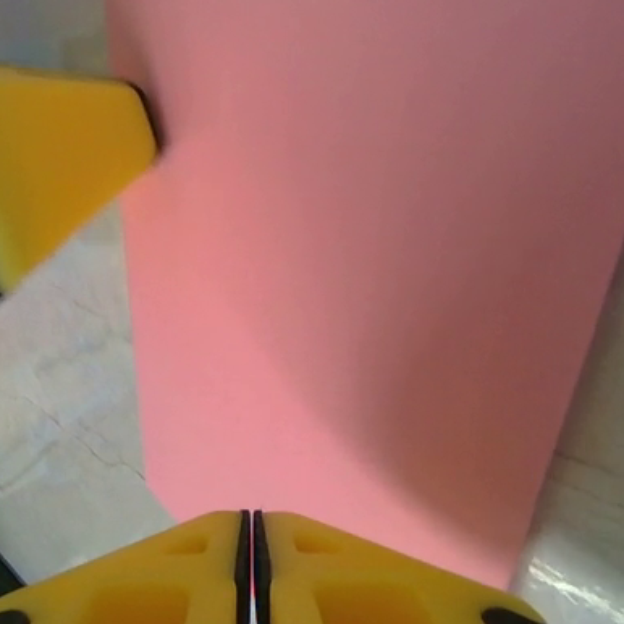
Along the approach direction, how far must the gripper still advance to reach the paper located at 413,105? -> Roughly 1.5 cm.
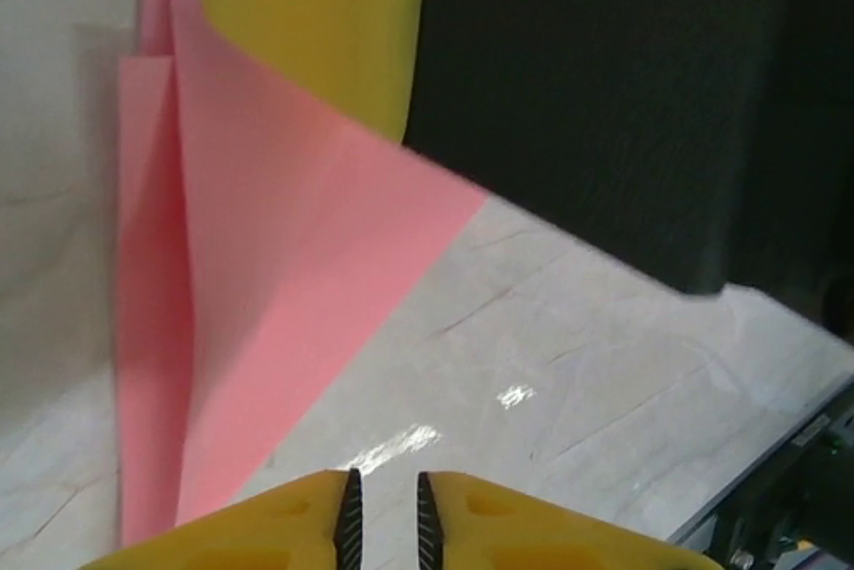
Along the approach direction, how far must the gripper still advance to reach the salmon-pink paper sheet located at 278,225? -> Roughly 4.1 cm.
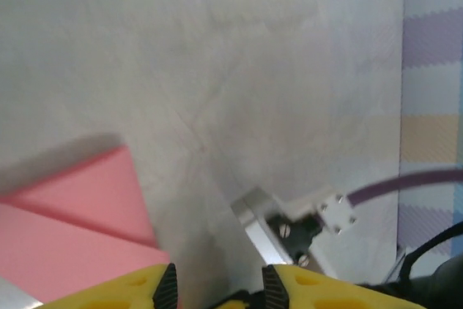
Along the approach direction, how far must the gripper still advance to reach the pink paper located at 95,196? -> Roughly 6.6 cm.
